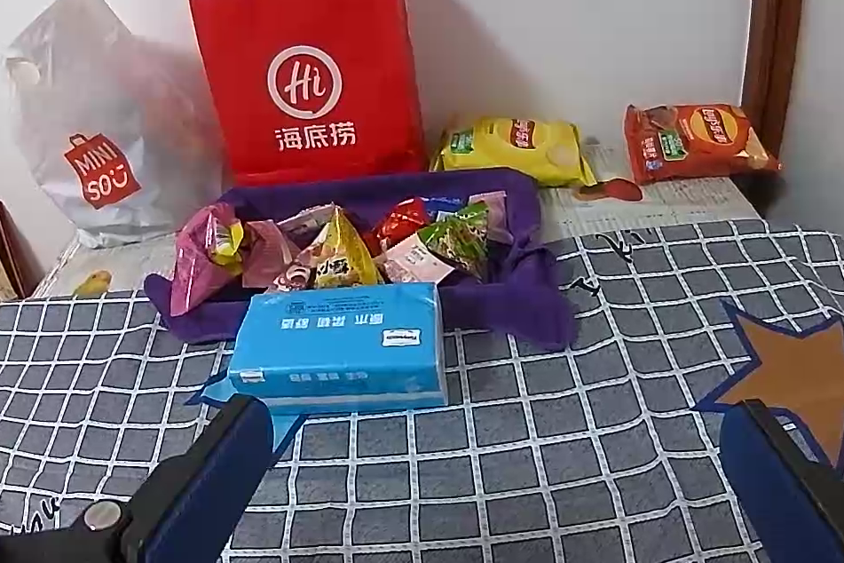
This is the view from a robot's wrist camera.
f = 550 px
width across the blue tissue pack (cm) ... 9.3
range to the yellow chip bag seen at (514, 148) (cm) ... 63.4
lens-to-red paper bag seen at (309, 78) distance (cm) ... 53.8
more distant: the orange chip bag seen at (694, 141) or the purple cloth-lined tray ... orange chip bag
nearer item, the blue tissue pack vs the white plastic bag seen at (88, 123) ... blue tissue pack
